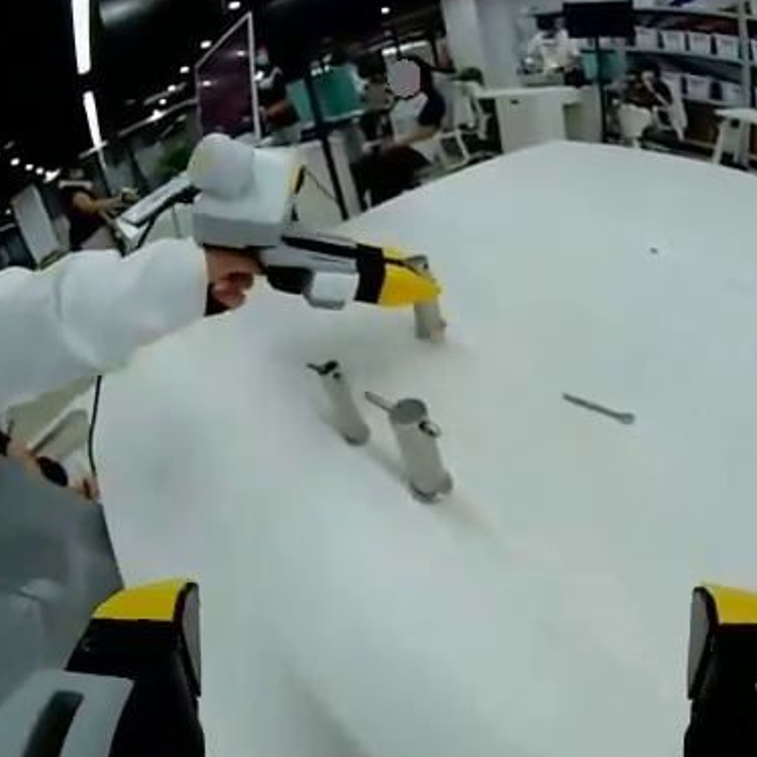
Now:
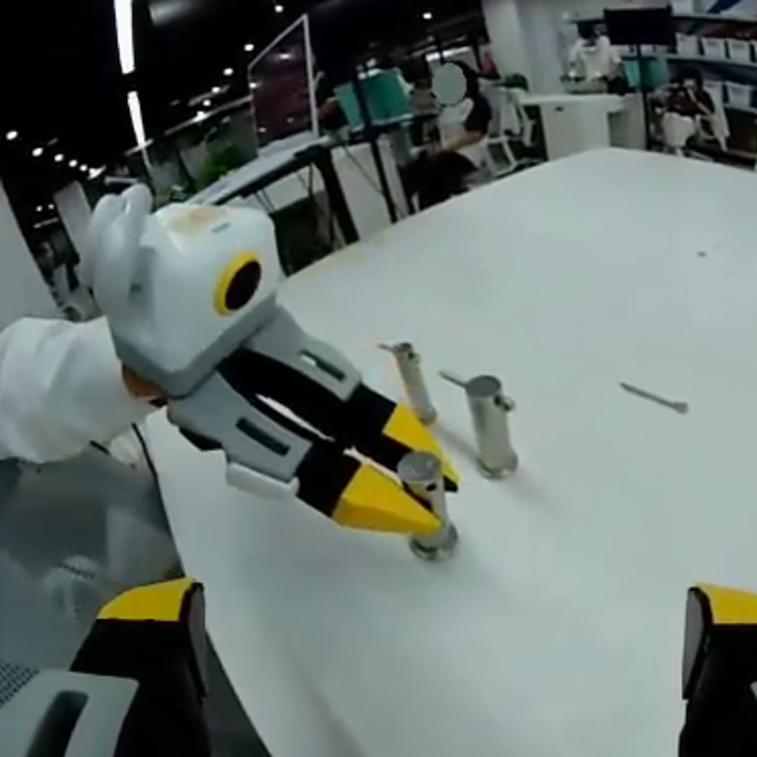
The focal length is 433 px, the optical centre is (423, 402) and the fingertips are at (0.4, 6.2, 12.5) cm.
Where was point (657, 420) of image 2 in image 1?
[603, 432]
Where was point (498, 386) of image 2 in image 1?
[423, 411]
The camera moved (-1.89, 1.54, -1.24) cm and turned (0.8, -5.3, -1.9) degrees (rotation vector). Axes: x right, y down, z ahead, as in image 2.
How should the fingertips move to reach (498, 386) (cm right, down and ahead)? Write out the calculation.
Same point in image 1: (423, 411)
Lens distortion: small
With the camera's turn undone = (423, 411) rotated by (-0.8, 5.3, 1.9) degrees = (463, 418)
Disparity in x = 463 - 498 = -35 px
Pixels from centre = 463 - 423 = 40 px
Depth = (focal length * move right - pixels from centre * move ahead) / disparity = (433 * (-1.89) - 40 * (-1.24)) / (-35) = (-818.37 - (-49.6)) / (-35) = -768.77 / (-35) = 22.0 cm
Right of the camera = (x - centre x) * depth / focal length = (498 - 423) * 22.0 / 433 = 3.8 cm
Down from the camera = (y - centre y) * depth / focal length = (386 - 402) * 22.0 / 433 = -0.8 cm
From the fingertips = (right, down, depth) - fingertips = (3.8, -0.8, 22.0) - (0.4, 6.2, 12.5) = (3.4, -7.0, 9.5) cm
If I closed now, would that point be between the fingertips? no
